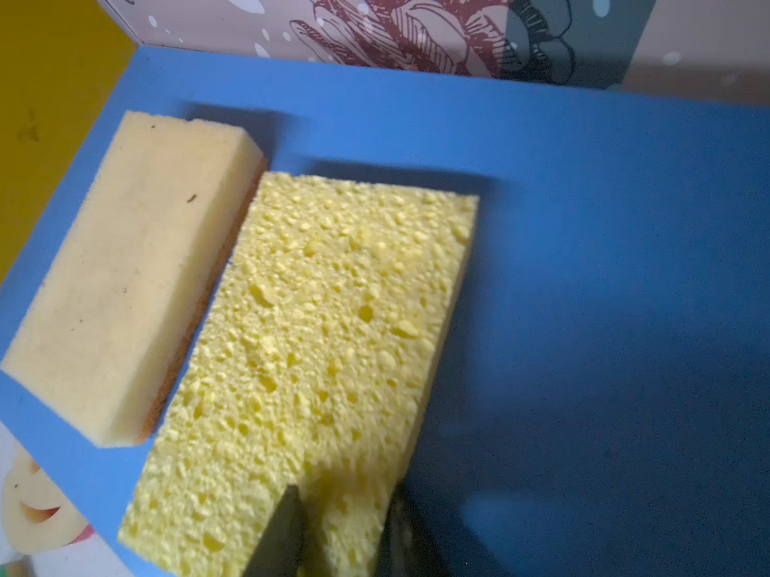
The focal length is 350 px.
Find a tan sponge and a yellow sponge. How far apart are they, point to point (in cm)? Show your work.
Tan sponge: at (131, 277), depth ≈ 12.9 cm
Yellow sponge: at (308, 346), depth ≈ 9.5 cm
Offset in the image plane ≈ 7.3 cm
Depth offset = 12.9 - 9.5 = 3.4 cm
Straight-line distance = √(offset in the image plane² + depth offset²) = √(7.3² + 3.4²) = 8.1 cm
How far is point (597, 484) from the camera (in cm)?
8.4
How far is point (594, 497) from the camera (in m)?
0.08
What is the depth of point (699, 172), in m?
0.10
